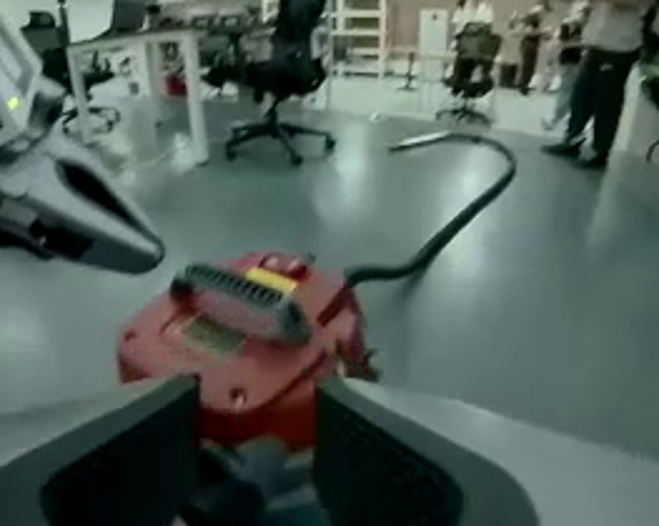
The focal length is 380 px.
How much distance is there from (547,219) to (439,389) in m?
1.050

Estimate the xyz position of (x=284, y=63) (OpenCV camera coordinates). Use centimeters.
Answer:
(-19.7, -96.2, 165.5)

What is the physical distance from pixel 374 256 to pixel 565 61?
384.7cm

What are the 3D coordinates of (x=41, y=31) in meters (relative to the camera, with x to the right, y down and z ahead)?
(-2.340, -1.865, 2.159)

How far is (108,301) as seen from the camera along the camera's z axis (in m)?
0.928

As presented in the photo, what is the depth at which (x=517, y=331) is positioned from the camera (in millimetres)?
966

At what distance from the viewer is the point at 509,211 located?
1546 millimetres

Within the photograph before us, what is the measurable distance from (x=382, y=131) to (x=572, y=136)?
1.269 m

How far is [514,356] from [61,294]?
1.207 m

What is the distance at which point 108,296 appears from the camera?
3.107 feet

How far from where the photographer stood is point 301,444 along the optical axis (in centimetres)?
30.6

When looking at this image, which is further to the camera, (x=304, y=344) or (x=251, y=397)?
(x=304, y=344)

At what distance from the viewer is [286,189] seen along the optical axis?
64.34 inches

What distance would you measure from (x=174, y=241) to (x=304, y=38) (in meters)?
1.177

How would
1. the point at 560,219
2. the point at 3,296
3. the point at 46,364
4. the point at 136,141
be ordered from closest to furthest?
the point at 46,364 < the point at 3,296 < the point at 560,219 < the point at 136,141

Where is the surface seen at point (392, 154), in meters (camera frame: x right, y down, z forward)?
(0.367, -0.608, 2.094)

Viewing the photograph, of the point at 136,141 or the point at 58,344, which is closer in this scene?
the point at 58,344

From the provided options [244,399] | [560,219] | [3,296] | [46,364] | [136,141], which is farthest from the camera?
[136,141]

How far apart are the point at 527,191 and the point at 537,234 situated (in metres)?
0.433

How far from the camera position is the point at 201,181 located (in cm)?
165.4

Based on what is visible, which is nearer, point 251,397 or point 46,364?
point 251,397

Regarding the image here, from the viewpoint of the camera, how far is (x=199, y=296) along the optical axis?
1.159ft

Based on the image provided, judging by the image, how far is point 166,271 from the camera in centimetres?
107.1
